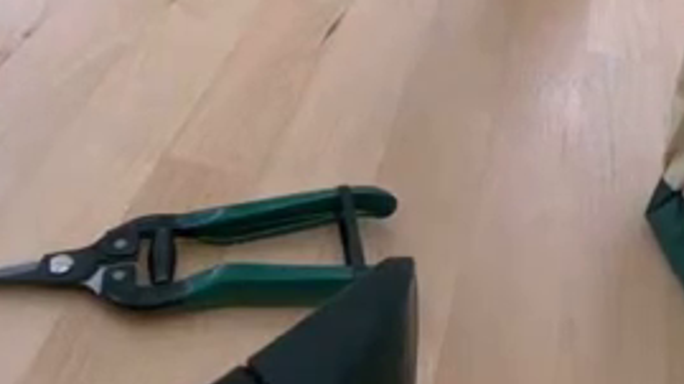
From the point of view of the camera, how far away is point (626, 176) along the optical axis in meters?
0.40

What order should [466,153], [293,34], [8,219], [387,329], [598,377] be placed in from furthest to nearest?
1. [293,34]
2. [466,153]
3. [8,219]
4. [598,377]
5. [387,329]

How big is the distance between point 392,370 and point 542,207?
306mm

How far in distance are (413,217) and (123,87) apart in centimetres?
15.5

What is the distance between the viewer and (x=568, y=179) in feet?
1.30

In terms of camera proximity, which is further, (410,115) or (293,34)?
(293,34)

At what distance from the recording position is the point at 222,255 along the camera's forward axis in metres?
0.35

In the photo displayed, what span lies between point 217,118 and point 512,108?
149 millimetres

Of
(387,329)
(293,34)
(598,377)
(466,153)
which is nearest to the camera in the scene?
(387,329)

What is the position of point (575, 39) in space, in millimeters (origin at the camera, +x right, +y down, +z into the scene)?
(139, -91, 477)

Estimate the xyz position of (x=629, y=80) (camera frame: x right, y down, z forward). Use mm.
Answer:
(165, -64, 455)

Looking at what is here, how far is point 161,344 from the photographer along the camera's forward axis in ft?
1.05

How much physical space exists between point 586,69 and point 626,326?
177mm

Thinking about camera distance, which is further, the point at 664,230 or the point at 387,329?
the point at 664,230

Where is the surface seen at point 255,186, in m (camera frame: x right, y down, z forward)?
(-0.036, -0.003, 0.378)

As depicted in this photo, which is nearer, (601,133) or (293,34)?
(601,133)

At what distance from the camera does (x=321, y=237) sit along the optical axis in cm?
35.9

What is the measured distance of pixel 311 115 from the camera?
41.5 cm

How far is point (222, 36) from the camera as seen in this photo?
1.483ft

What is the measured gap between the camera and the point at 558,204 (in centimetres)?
38.2

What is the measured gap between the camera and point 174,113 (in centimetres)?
40.8

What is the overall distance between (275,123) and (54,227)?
0.11m

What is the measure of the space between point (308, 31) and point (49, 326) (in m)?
0.21
